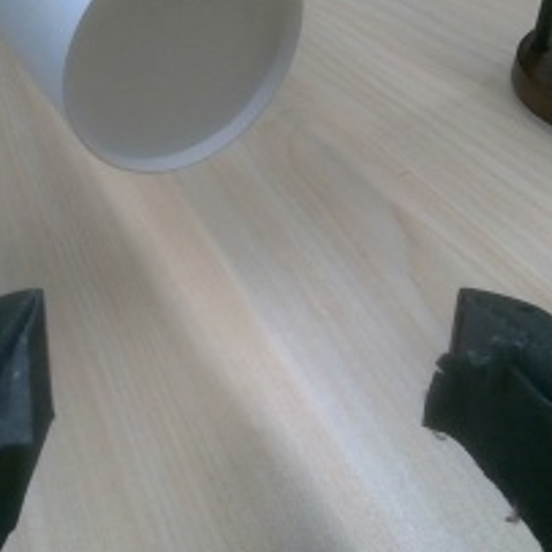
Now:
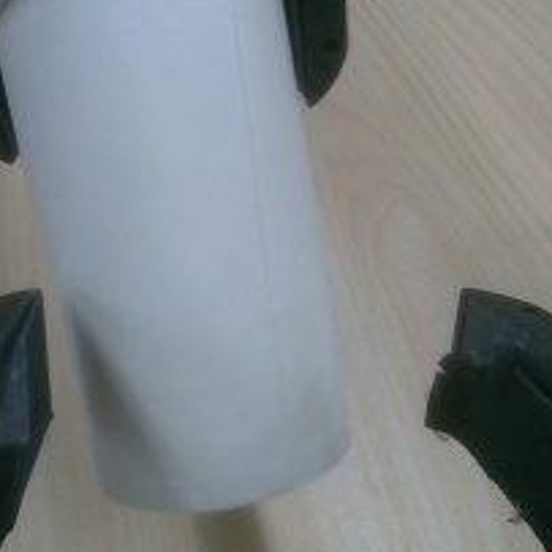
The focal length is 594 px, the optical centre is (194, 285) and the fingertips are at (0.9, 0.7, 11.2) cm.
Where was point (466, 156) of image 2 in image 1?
[354, 79]
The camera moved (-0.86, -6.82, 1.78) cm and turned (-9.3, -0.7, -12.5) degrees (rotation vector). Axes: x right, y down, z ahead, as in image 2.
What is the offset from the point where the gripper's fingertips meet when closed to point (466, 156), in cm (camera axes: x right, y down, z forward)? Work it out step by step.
In image 1: (354, 79)
Lens distortion: small
Without the rotation = (354, 79) rotated by (9.3, 0.7, 12.5) degrees = (428, 8)
Parallax in y = 8 − 156 = -148 px
Pixels from centre = 8 − 285 = -277 px
Depth = (focal length × move down − pixels from centre × move ahead) / parallax = (594 × (-6.82) − (-277) × 1.78) / (-148) = (-4051.08 − (-493.06)) / (-148) = -3558.02 / (-148) = 24.0 cm
Right of the camera = (x − centre x) × depth / focal length = (466 − 194) × 24.0 / 594 = 11.0 cm
Down from the camera = (y − centre y) × depth / focal length = (156 − 285) × 24.0 / 594 = -5.2 cm
Offset = (right, down, depth) − fingertips = (11.0, -5.2, 24.0) − (0.9, 0.7, 11.2) = (10.1, -5.9, 12.8) cm
Would the fingertips close on that exact spot? no
